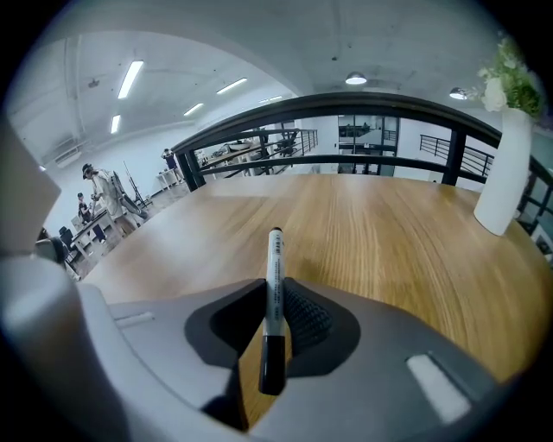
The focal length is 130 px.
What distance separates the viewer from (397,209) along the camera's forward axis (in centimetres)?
19.2

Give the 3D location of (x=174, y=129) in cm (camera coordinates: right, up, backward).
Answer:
(-402.6, 338.8, -379.7)

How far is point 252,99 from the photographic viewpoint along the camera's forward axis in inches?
143.01

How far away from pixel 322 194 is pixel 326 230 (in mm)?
119

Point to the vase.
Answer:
(503, 168)

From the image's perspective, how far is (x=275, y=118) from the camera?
17.70 inches

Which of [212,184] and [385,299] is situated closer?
[385,299]

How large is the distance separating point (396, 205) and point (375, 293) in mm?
197

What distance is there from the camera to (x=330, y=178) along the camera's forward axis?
0.358m

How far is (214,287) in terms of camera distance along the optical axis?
137 mm

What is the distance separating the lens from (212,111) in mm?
4028

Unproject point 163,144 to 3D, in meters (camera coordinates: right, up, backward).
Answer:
(-4.261, 2.701, -3.658)

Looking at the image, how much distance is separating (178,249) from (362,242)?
30.0 cm

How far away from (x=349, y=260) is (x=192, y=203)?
45.7 centimetres

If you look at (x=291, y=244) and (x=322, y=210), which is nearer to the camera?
(x=291, y=244)

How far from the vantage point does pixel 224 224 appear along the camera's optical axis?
0.820 feet

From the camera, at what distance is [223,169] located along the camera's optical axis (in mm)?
724

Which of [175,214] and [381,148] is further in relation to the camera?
[381,148]

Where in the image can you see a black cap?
[272, 366]
